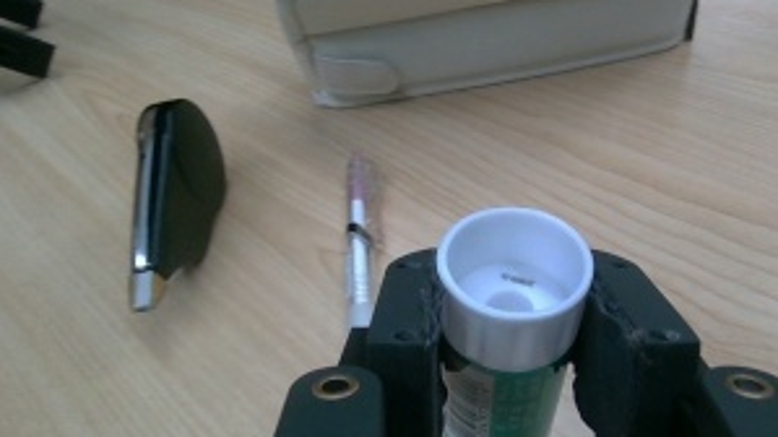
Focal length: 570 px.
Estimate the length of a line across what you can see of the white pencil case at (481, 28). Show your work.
True size ~ 21.5 cm
Edge pixels: (284, 28), (690, 28)
Size in pixels = 690 - 284 = 406 px
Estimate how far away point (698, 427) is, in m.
0.07
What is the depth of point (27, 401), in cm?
19.8
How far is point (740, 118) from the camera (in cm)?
26.8
